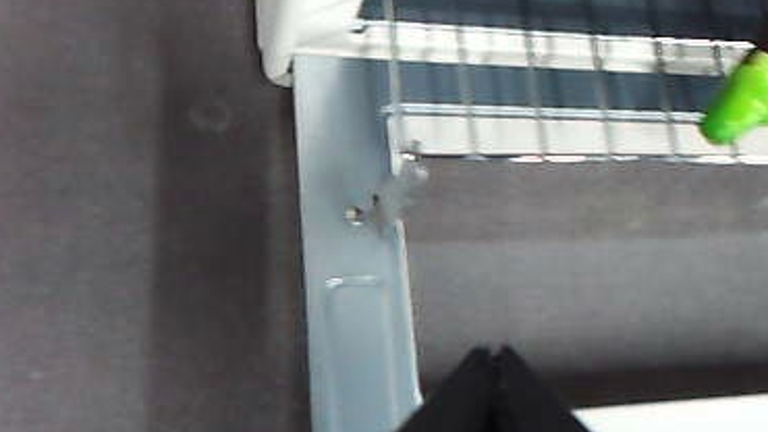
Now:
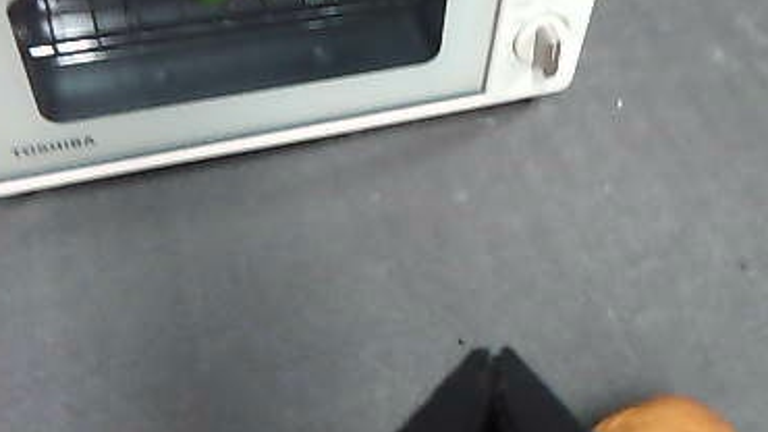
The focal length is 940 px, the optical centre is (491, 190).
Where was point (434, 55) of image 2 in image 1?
out of view
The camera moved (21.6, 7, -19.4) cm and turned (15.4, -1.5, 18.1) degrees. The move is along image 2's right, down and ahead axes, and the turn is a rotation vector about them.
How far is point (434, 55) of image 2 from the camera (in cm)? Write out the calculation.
Same point in image 1: out of view, so can't triangulate
Depth by eye ≈ 57.0 cm
